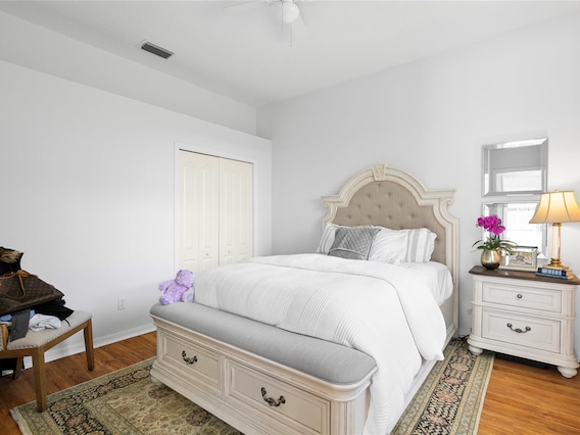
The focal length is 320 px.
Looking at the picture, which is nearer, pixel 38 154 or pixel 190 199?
pixel 38 154

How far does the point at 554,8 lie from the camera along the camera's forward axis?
2.44 m

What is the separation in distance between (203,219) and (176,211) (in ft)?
1.21

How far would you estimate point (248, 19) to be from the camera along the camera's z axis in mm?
2632

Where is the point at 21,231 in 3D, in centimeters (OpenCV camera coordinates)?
(-204, 10, 249)

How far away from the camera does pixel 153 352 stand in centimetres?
275

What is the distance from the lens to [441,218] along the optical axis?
3.04 metres

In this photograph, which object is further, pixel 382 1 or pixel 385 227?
pixel 385 227

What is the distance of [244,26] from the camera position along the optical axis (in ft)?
8.91

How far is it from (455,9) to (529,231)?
6.25 feet

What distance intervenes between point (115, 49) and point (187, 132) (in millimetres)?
978

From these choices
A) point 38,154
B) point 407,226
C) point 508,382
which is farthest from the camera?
point 407,226

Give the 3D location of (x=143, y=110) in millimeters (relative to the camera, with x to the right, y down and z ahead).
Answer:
(-1437, -1048, 3171)

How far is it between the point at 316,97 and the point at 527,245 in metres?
2.84

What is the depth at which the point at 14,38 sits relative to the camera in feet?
8.86

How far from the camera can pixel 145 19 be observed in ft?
8.72

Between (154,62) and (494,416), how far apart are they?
13.6 ft

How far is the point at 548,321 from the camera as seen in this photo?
220 centimetres

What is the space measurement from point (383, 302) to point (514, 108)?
227 cm

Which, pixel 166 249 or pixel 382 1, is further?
pixel 166 249

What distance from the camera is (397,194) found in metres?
3.32

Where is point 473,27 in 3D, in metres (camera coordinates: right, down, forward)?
(1.58, -1.64, 2.68)

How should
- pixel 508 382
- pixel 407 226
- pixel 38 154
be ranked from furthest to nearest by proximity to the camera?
pixel 407 226, pixel 38 154, pixel 508 382
